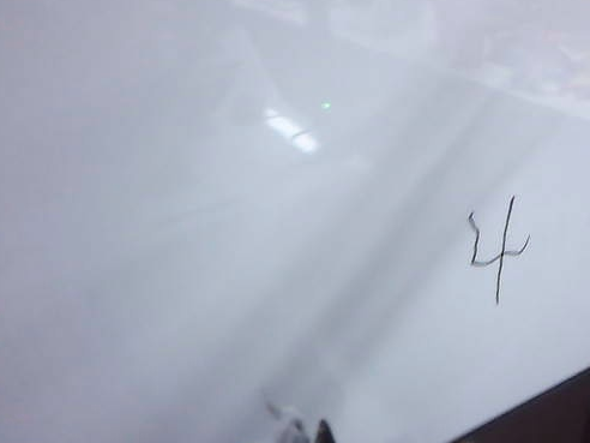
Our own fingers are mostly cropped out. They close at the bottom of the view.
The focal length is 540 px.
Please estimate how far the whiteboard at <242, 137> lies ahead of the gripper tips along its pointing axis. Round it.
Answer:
24 centimetres
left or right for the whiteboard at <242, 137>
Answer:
left
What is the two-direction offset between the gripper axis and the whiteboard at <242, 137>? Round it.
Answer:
left by 6 centimetres; down by 3 centimetres
